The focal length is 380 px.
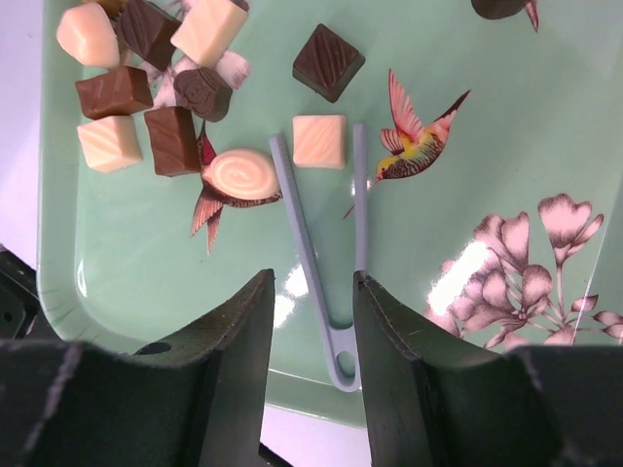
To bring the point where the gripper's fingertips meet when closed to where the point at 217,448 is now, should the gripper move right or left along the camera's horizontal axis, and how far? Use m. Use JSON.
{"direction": "left", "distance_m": 0.018}

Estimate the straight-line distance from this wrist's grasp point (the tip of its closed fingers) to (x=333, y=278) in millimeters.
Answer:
57

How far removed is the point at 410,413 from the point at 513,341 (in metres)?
0.162

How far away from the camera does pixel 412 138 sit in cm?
18.7

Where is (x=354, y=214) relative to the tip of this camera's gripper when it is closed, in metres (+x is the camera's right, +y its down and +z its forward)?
(0.021, -0.028, 0.048)

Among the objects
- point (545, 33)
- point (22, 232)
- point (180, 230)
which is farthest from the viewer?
point (22, 232)

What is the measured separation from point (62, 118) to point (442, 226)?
21.5cm

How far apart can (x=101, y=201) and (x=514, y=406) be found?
0.239 meters

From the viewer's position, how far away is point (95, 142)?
0.200 metres

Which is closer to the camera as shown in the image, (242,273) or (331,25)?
(331,25)

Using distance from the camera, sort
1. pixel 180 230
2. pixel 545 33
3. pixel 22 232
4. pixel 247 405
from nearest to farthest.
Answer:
1. pixel 247 405
2. pixel 545 33
3. pixel 180 230
4. pixel 22 232

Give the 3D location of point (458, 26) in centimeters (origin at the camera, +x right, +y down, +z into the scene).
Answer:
(6.7, -9.8, 17.6)

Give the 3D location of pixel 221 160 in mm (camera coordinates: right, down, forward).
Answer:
(-48, -38, 193)

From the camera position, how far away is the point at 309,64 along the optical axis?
0.586 ft

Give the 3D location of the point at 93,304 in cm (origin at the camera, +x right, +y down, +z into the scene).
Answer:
(-13.8, 4.2, 23.4)

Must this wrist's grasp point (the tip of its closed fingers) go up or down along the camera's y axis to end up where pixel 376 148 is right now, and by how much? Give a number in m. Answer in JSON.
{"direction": "up", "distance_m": 0.061}

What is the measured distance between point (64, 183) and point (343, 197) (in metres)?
0.161

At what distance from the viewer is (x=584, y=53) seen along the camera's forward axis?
17.0 cm

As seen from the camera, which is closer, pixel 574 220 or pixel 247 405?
pixel 247 405

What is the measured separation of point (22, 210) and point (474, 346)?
0.271 meters

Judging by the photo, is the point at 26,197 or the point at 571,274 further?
the point at 26,197

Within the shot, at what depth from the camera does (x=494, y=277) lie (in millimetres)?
191

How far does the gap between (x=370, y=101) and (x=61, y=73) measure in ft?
0.549

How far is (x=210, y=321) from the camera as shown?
9.4 cm

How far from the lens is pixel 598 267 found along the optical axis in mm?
182

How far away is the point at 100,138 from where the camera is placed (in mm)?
200

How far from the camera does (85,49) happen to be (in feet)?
0.608
